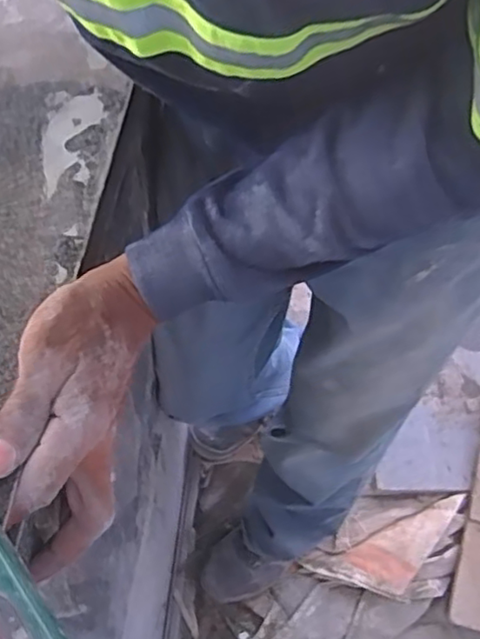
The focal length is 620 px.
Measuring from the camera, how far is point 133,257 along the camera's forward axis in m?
0.335

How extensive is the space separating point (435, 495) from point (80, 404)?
0.925 meters

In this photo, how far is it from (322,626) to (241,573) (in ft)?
0.539

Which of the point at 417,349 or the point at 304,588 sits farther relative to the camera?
the point at 304,588

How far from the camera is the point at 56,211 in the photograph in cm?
39.1

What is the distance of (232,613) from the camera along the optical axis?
39.37 inches

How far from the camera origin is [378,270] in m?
0.482

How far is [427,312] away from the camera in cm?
48.8

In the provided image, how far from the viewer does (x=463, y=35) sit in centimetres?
30.3

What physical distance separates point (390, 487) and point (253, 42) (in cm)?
92.7

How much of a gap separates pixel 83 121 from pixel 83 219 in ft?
0.287

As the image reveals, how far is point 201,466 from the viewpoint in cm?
111.9

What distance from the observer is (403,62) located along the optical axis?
0.335m

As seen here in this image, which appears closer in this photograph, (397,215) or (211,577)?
(397,215)

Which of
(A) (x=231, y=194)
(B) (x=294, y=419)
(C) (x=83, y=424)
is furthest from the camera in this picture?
(B) (x=294, y=419)

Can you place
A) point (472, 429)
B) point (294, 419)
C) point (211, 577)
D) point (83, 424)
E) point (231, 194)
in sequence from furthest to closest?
point (472, 429), point (211, 577), point (294, 419), point (231, 194), point (83, 424)

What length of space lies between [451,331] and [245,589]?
65.2cm

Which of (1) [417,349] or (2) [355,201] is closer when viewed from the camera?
(2) [355,201]

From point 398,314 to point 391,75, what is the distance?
0.631ft

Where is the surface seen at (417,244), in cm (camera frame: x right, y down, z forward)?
(12.1, -4.9, 45.3)

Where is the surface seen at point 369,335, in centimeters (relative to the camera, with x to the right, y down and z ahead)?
(10.0, 1.4, 50.2)

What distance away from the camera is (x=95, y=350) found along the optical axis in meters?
0.306

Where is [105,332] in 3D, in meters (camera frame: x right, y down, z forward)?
(-0.070, 0.007, 0.314)
